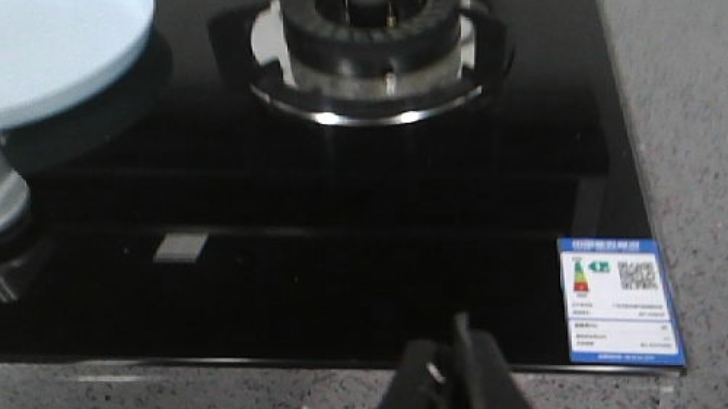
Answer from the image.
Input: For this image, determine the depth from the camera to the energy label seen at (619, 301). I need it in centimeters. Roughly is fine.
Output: Its depth is about 31 centimeters.
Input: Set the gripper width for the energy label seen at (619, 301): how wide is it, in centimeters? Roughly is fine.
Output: 5 centimeters, roughly.
